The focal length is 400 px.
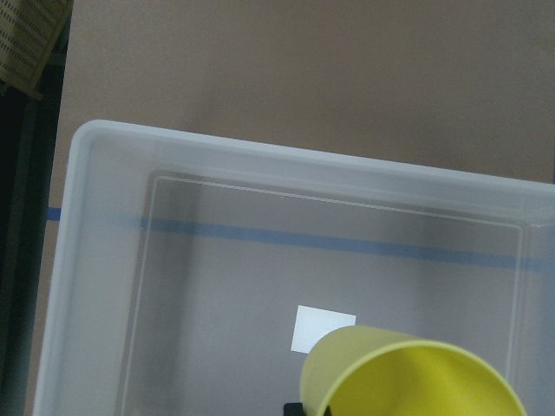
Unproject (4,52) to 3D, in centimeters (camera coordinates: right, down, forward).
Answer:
(-65.5, -37.9, 96.1)

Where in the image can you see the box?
[259, 159]

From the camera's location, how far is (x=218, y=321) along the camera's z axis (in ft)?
0.997

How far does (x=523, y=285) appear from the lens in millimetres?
311

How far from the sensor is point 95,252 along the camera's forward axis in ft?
0.797

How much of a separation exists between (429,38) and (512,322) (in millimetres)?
231

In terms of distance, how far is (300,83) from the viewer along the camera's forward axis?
31.4 centimetres

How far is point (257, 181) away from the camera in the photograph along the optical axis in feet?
1.001

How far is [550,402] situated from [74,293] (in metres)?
0.320

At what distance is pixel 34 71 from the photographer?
3.550ft

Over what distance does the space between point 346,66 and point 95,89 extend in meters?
0.195

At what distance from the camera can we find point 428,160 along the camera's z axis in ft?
1.030

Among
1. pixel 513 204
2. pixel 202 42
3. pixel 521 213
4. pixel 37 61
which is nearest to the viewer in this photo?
pixel 513 204

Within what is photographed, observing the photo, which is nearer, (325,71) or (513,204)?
(513,204)

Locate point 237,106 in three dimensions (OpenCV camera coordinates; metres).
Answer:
(-0.032, -0.081, 0.312)

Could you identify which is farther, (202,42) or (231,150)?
(202,42)

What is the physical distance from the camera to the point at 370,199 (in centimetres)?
30.9

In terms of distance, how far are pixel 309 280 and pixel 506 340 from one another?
15.9 cm
